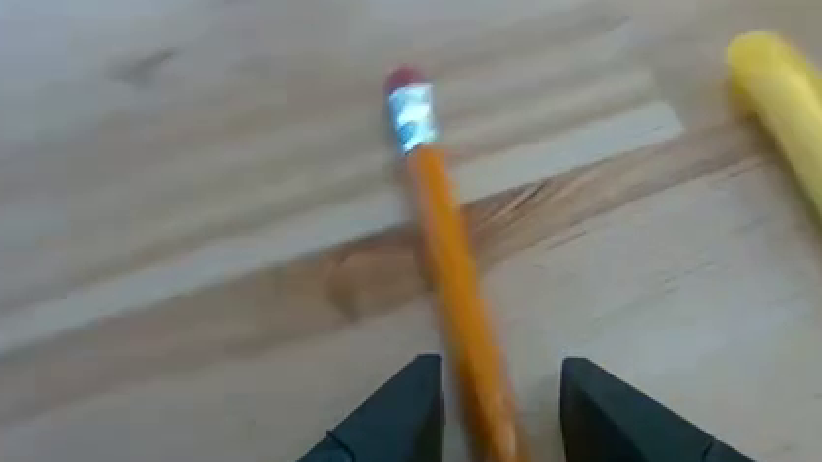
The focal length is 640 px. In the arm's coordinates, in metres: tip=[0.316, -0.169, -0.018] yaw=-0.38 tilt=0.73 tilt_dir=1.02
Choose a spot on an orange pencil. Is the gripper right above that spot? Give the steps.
Orange pencil: pixel (441, 217)
Spot straight below the gripper: (507, 392)
Offset right in the image ≈ -0.014 m
Offset up in the image ≈ 0.025 m
Image right, in the arm's axes = (cos(yaw), sin(yaw)) = (cos(-0.38), sin(-0.38)) = (0.929, -0.371)
Image up, in the arm's axes = (-sin(yaw), cos(yaw)) = (0.371, 0.929)
Move = offset right × image right + offset up × image up = -0.014 × (0.929, -0.371) + 0.025 × (0.371, 0.929) = (-0.004, 0.028) m
Goal = tip + move = (0.316, -0.169) + (-0.004, 0.028) = (0.312, -0.141) m
Length of the move = √((-0.004)² + 0.028²) = 0.028 m
Lined up (within 0.02 m)? 0.028 ≥ 0.02, so no
